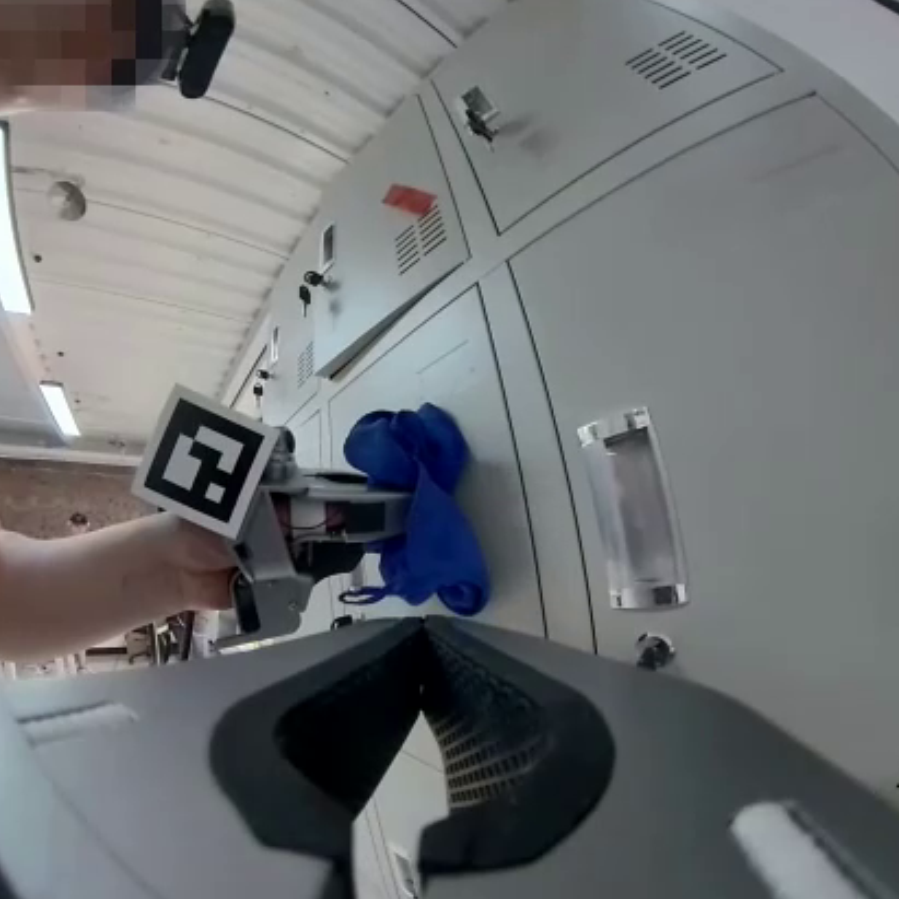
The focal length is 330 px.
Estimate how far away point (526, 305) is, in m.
0.218
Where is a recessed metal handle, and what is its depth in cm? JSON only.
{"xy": [646, 567], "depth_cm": 15.0}
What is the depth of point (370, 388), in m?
0.361
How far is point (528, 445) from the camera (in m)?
0.211
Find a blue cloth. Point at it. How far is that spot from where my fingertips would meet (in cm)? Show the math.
Where the fingertips would meet: pixel (402, 613), depth ≈ 10.7 cm
Blue cloth: pixel (416, 451), depth ≈ 22.6 cm
Ahead = object depth - fingertip depth = 22.6 - 10.7 = 11.9 cm
Right of the fingertips ≈ 0.2 cm
Down from the fingertips ≈ -5.8 cm
Distance = √(ahead² + right² + down²) = √(11.9² + 0.2² + (-5.8)²) = 13.2 cm
